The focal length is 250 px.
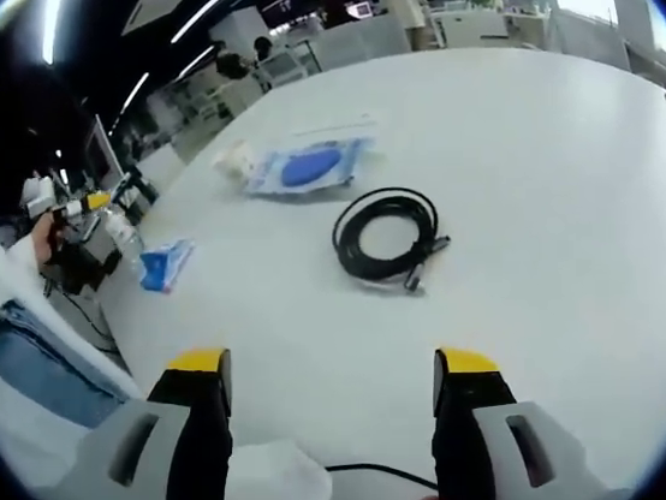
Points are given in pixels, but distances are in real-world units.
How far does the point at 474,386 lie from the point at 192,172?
85.8 centimetres

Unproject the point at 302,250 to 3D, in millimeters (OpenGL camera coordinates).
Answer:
(-35, -1, -292)

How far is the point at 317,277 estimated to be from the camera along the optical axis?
260 millimetres

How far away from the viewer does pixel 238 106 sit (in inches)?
149.46

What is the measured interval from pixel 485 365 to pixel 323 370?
0.145m

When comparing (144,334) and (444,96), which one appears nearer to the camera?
(144,334)

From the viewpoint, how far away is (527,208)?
0.203 m

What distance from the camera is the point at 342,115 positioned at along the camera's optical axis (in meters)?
0.492

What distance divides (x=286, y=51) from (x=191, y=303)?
295.2cm

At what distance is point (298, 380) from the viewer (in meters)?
0.198

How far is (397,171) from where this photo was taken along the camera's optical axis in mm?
312

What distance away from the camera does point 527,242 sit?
18.5 centimetres

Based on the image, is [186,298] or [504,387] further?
[186,298]

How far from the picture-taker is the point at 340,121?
475 mm

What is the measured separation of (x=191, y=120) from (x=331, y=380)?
5881 mm

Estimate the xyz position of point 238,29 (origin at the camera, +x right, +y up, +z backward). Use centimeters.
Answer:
(-189.1, 443.7, -341.3)

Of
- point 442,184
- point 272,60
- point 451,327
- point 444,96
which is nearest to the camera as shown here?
point 451,327

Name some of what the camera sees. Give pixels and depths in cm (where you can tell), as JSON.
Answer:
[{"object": "small blue packet", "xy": [165, 263], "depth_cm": 37.4}, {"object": "thin black wire", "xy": [381, 468]}, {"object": "white tissue", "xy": [277, 486]}, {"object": "black coiled cable", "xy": [385, 236]}, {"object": "clear bag", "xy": [307, 167]}]
